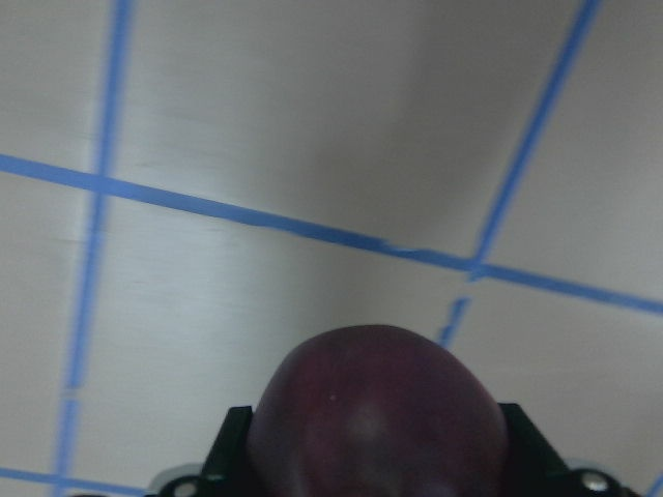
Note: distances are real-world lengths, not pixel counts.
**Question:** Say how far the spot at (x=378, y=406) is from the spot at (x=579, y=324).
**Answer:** 25.2 centimeters

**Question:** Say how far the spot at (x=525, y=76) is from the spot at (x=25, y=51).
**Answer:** 27.2 centimeters

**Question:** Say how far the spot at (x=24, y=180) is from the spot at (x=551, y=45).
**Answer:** 30.9 centimeters

